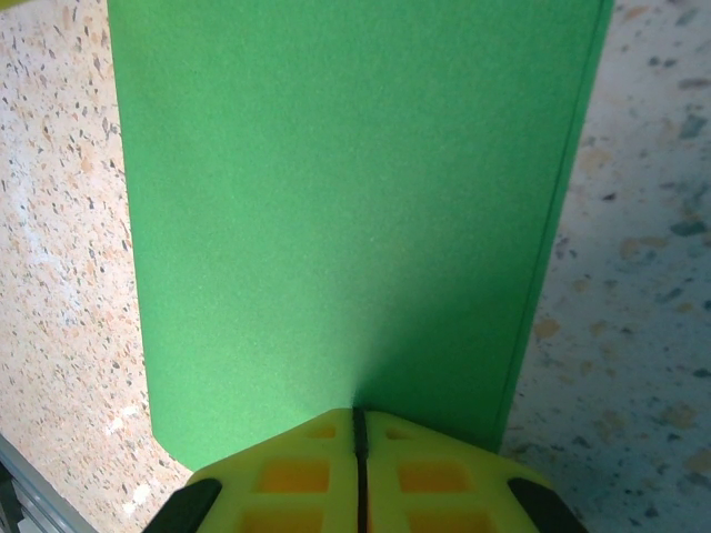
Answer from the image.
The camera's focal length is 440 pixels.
In the wrist view, the vertical jog that puts the tool tip in line with the green sheet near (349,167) is 5.5 cm up.
The axial distance from the jaws to the green sheet is 0.6 cm.
The left/right gap between the gripper fingers and the green sheet measures 0.3 cm to the left.
